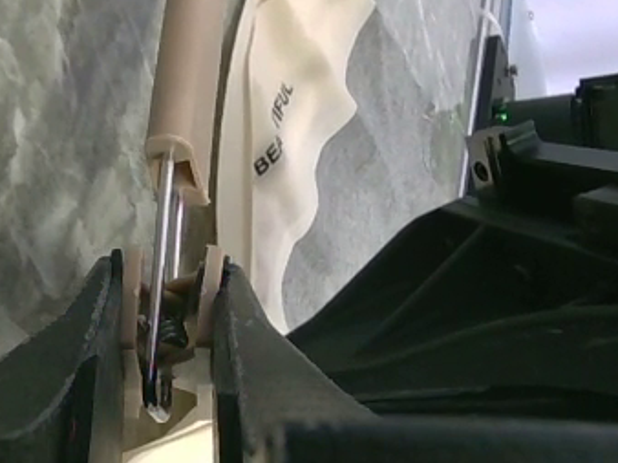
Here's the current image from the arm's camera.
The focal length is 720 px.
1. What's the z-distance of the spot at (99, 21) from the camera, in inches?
7.6 in.
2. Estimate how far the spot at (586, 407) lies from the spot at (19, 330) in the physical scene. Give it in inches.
5.0 in.
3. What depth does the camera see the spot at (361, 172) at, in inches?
13.8 in.
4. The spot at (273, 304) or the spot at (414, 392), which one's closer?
The spot at (414, 392).
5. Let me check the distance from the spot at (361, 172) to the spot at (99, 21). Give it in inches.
7.1 in.
